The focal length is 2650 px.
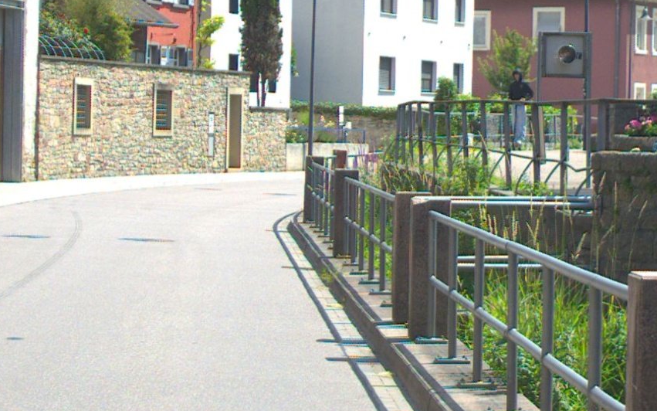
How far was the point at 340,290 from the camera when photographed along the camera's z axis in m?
28.7

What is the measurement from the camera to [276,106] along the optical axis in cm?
7730

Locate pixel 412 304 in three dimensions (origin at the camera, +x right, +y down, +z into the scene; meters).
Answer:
(0.77, 0.90, 24.37)

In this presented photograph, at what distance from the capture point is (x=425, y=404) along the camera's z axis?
17.5 m

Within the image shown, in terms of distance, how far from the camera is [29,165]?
2421 inches

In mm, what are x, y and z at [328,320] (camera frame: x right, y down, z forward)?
(0, 1046, 24090)

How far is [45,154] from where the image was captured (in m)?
61.5

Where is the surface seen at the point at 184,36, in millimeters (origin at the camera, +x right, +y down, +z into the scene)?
(-4237, -4934, 77735)

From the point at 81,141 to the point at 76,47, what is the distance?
6992mm

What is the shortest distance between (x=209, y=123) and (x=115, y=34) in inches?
210

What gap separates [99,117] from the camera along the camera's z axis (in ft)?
213

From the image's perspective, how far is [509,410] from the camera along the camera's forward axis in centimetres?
1583

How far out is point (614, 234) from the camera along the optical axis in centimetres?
2193

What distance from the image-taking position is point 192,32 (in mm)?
78108
